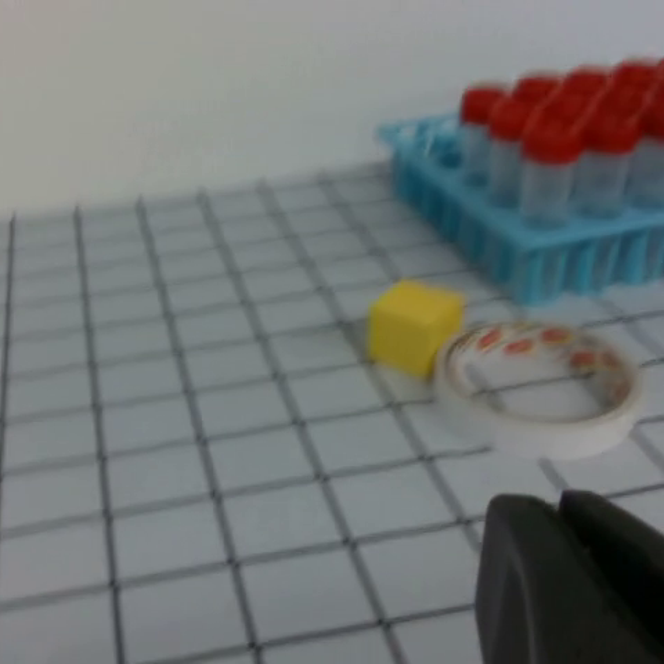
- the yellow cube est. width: 4 cm
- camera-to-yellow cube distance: 41 cm
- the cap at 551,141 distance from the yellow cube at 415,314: 11 cm
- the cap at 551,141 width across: 3 cm
